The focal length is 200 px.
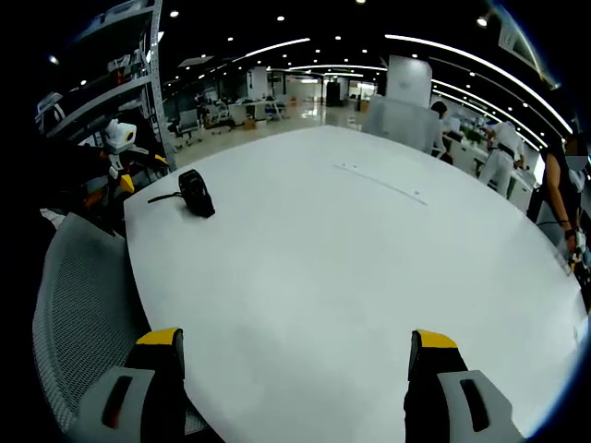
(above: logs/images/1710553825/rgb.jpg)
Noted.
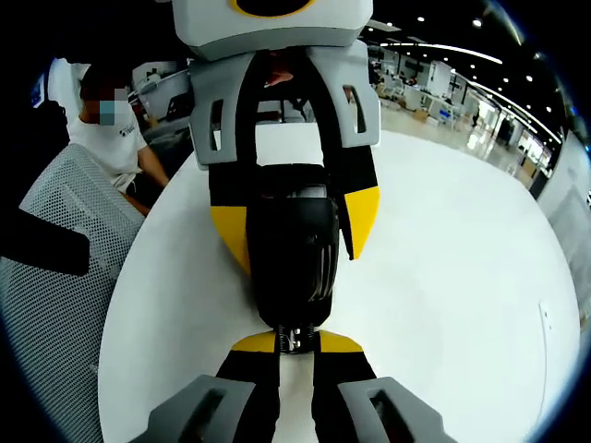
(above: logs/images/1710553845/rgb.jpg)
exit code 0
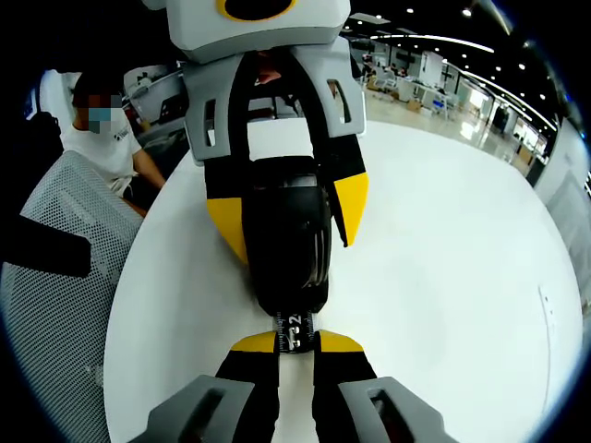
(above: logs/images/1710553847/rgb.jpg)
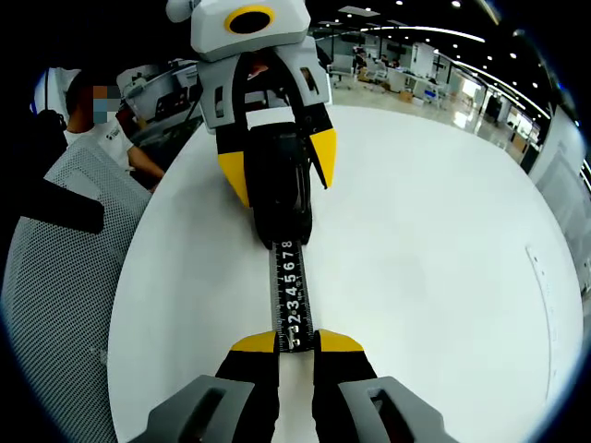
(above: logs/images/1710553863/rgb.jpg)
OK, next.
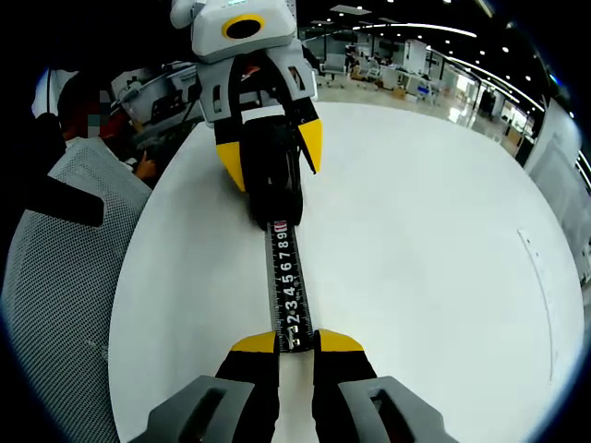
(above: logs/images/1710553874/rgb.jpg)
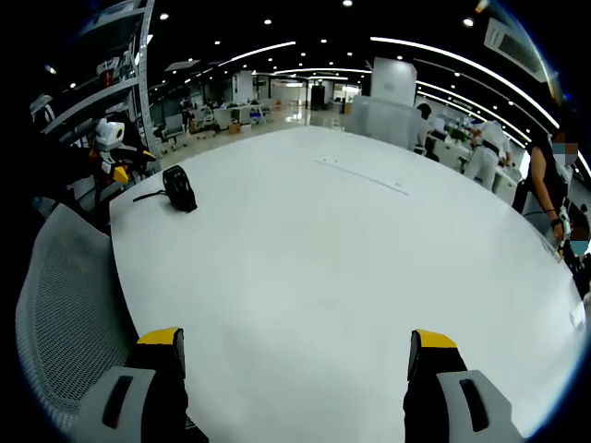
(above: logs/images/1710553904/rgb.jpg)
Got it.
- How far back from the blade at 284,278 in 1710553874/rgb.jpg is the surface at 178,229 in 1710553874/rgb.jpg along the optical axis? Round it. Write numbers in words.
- five centimetres
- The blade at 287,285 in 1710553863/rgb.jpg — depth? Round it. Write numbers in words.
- fourteen centimetres
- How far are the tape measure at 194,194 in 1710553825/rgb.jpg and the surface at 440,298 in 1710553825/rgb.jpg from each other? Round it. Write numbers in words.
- forty-eight centimetres
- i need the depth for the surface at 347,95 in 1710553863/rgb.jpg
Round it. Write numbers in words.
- two hundred sixty-four centimetres
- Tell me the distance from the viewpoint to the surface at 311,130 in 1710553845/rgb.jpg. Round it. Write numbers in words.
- thirty-six centimetres
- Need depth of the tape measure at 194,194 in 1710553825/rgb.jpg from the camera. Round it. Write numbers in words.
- thirty-five centimetres
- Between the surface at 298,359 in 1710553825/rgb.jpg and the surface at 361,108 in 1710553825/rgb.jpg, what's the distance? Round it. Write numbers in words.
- six hundred thirty-one centimetres
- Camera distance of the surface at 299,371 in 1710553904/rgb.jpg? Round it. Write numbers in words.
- sixteen centimetres
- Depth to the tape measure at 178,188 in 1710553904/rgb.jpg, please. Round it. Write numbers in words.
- thirty-four centimetres
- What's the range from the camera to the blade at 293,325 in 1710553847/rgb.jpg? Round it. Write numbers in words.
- twelve centimetres
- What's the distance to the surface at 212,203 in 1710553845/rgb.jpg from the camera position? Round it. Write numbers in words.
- ten centimetres
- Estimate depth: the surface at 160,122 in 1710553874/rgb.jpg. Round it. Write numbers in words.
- seventy-eight centimetres
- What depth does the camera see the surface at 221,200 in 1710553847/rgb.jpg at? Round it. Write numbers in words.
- ten centimetres
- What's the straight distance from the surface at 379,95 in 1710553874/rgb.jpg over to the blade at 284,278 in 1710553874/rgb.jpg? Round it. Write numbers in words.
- four hundred four centimetres
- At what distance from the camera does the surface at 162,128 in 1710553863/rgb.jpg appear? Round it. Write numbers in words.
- seventy-seven centimetres
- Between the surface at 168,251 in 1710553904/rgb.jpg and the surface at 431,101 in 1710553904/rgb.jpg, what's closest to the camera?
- the surface at 168,251 in 1710553904/rgb.jpg
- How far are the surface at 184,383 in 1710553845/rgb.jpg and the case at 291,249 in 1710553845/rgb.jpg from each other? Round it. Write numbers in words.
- thirteen centimetres
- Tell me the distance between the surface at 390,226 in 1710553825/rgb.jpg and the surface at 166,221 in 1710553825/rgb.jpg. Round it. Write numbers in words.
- forty-seven centimetres
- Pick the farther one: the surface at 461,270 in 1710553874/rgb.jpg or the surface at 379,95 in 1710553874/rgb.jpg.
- the surface at 379,95 in 1710553874/rgb.jpg
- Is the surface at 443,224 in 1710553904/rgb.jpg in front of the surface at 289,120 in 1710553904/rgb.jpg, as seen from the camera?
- yep
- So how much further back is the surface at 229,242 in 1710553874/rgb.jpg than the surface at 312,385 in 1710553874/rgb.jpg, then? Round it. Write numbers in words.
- seven centimetres
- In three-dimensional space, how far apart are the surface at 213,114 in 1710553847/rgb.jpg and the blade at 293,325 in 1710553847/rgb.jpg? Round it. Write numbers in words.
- fourteen centimetres
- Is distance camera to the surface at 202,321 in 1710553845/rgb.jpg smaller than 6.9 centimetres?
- nope
